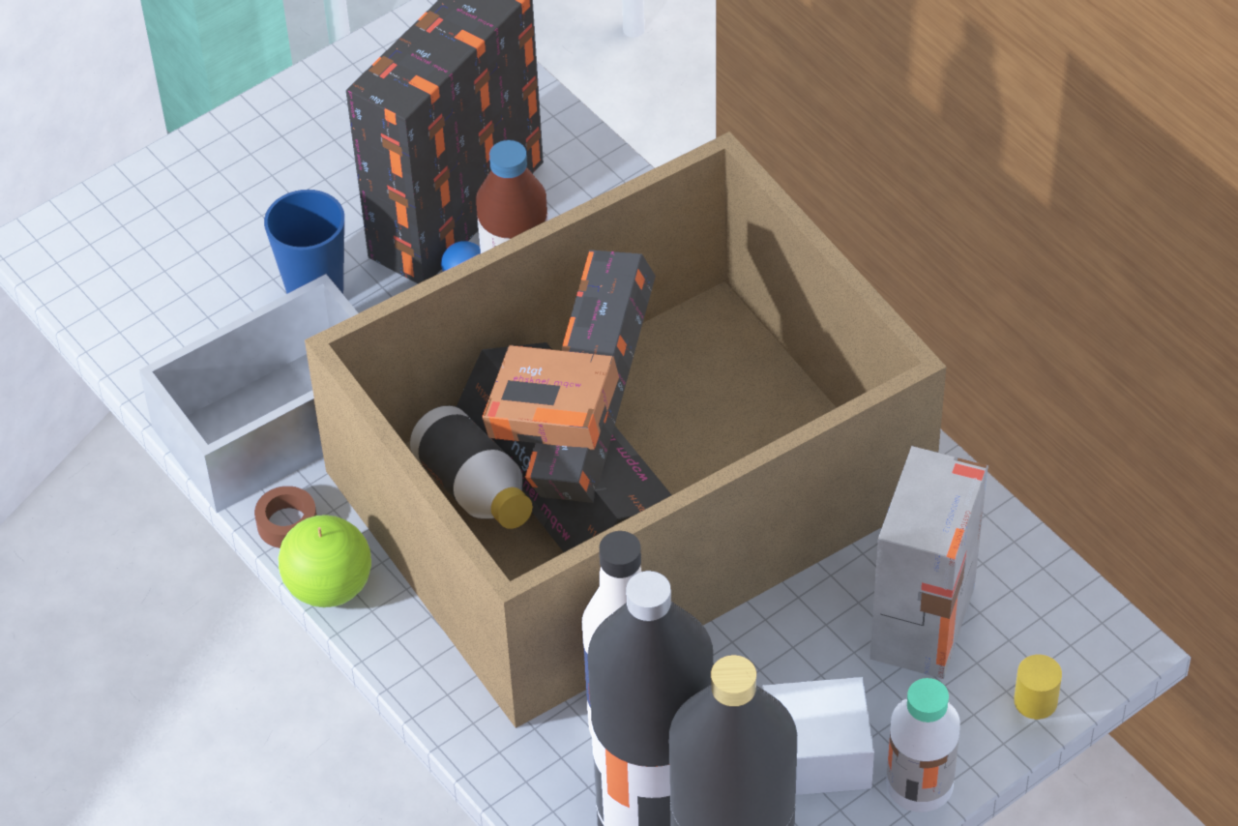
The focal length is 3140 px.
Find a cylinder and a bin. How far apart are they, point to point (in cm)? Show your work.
Cylinder: pixel (1038, 687), depth ≈ 239.1 cm
Bin: pixel (245, 396), depth ≈ 263.4 cm
Gap across the image ≈ 67.2 cm
Depth gap = 263.4 - 239.1 = 24.3 cm
Straight-line distance = √(gap across the image² + depth gap²) = √(67.2² + 24.3²) = 71.5 cm
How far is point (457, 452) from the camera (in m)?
2.485
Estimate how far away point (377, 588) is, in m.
2.512
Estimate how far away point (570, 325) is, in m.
2.486
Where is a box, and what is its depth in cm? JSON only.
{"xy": [928, 561], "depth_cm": 233.2}
